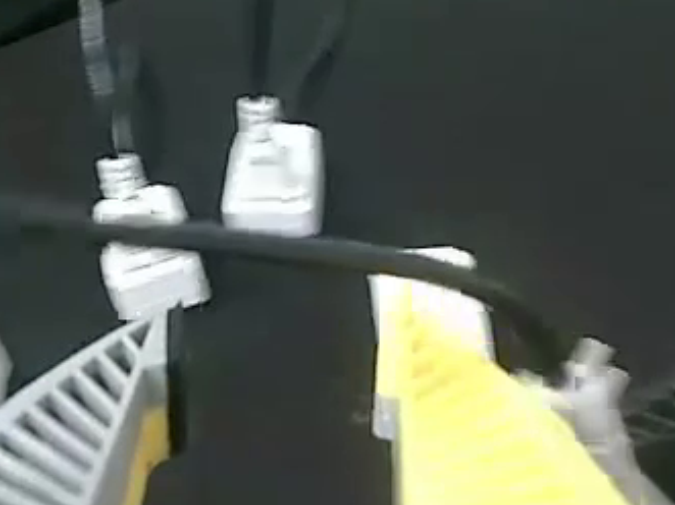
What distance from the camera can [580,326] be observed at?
0.30 meters

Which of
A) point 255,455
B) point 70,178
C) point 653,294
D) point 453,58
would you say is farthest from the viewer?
point 453,58

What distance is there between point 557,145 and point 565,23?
0.269ft

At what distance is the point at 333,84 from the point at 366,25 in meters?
0.05

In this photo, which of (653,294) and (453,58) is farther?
(453,58)

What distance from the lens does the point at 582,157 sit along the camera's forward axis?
0.35 m

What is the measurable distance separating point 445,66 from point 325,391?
0.17m

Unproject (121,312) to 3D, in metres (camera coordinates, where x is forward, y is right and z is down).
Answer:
(0.306, -0.072, 0.020)

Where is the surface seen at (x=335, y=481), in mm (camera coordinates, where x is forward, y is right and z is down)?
(266, -1, 63)

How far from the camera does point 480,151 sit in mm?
356

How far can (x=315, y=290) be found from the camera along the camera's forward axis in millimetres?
314

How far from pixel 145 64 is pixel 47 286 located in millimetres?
136

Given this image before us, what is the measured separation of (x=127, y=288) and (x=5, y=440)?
0.680 feet

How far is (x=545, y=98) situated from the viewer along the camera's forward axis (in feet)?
1.23

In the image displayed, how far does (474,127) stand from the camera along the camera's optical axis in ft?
1.20

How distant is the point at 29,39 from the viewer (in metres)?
0.44

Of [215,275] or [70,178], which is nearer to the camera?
[215,275]

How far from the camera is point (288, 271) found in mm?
320

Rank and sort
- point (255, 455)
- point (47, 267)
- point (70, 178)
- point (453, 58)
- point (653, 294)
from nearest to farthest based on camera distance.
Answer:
point (255, 455)
point (653, 294)
point (47, 267)
point (70, 178)
point (453, 58)

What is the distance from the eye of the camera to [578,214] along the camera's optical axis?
1.083 feet

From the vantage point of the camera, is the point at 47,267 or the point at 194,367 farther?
the point at 47,267

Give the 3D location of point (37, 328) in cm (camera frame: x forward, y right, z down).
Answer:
(31.0, -10.2, 2.6)

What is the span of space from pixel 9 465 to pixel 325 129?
29.0cm
